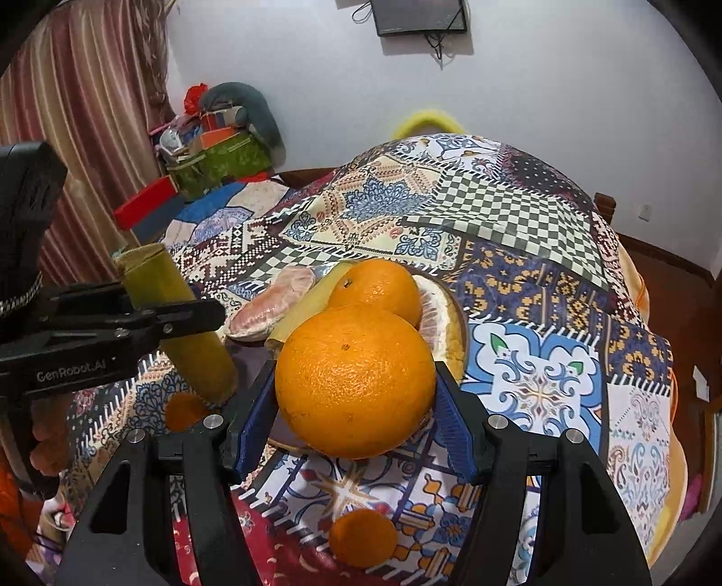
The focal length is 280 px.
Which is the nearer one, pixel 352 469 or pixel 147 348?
pixel 147 348

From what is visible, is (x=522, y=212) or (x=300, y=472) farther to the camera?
(x=522, y=212)

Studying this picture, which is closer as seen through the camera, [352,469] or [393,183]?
[352,469]

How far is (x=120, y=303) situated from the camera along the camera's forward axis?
0.423ft

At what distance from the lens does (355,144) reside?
132.9 centimetres

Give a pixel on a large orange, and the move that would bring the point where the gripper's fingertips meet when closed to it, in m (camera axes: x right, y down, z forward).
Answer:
[355,381], offset (0.000, -0.011, -0.047)

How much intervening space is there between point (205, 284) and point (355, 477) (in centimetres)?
26.7

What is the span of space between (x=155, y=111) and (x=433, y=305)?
85.32 inches

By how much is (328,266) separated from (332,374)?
0.233 meters

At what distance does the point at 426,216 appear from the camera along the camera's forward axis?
0.321 metres

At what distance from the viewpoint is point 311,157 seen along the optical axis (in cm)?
148.1

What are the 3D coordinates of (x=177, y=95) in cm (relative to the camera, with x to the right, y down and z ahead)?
(-126.7, -147.2, 131.1)

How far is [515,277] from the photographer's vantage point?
255 mm

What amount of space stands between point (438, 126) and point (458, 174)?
0.950 meters

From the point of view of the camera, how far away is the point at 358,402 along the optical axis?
80 mm

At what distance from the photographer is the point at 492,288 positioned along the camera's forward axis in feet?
0.748

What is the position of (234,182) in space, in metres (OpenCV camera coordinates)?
(-0.479, -0.471, 0.992)

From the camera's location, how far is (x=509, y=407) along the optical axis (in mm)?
150
